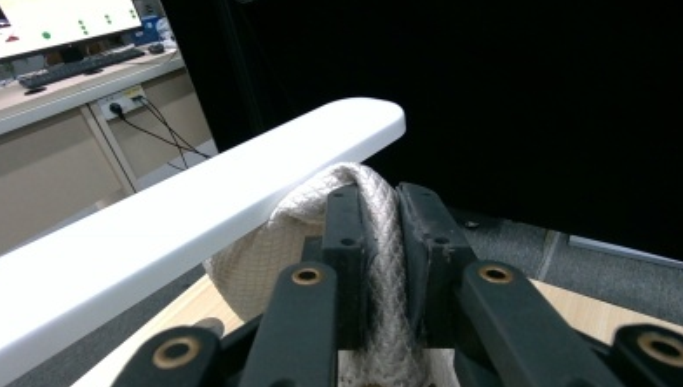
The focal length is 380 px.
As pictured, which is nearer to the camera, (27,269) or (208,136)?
(27,269)

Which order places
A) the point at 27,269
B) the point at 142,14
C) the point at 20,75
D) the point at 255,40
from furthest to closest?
1. the point at 142,14
2. the point at 20,75
3. the point at 255,40
4. the point at 27,269

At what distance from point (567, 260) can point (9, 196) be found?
72.44 inches

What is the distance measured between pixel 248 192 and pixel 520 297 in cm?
7.0

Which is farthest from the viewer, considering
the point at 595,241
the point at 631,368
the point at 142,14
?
the point at 142,14

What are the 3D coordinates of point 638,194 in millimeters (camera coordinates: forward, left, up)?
(986, -796, -3)

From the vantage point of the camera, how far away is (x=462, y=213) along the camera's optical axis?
1373 millimetres

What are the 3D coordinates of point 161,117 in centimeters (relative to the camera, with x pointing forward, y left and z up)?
(155.7, 73.8, 31.1)

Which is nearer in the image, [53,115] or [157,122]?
[53,115]

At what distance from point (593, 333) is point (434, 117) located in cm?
88.3

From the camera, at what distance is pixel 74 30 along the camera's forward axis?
61.51 inches

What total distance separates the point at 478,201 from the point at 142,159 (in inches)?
52.57

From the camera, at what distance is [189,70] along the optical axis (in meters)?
1.333

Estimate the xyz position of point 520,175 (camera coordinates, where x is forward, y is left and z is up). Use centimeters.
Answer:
(113.0, -54.2, 5.5)

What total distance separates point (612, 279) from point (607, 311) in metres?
0.938

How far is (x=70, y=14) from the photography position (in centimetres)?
153.7

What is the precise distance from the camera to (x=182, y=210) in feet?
0.338

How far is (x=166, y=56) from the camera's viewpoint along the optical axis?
1.551 m

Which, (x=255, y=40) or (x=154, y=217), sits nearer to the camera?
(x=154, y=217)

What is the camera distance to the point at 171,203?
107 millimetres

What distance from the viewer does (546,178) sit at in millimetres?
1095

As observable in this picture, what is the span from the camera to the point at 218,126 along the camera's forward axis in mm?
1485

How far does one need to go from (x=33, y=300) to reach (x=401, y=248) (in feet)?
0.265
